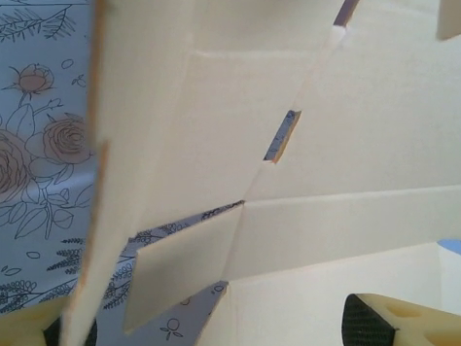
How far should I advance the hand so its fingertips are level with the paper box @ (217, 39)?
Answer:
12 mm.
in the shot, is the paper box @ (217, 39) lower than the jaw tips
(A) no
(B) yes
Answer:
A
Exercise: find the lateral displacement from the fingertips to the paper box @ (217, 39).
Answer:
Left: 1 mm.
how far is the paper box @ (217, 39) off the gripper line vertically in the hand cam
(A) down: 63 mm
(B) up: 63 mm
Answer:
B
